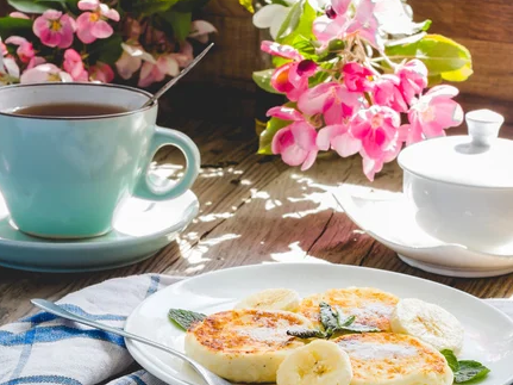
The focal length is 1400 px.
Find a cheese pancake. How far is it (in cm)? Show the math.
Location: (244, 342)
Edge pixels: (186, 349), (312, 327)
Size in pixels = √((312 - 186)² + (349 - 327)²) = 128 px
Physical size ≈ 7.0 cm
Distance from the camera = focal length · physical size / size in pixels = 1400 · 7.0 / 128 = 76.6 cm
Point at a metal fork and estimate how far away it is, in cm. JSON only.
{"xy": [200, 368], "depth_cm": 74.6}
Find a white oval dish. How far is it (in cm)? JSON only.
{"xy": [318, 278], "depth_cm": 88.6}
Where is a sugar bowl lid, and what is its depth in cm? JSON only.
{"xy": [479, 157], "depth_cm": 93.6}
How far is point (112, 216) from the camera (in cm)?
94.6
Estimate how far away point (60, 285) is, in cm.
90.2
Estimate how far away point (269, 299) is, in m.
0.820
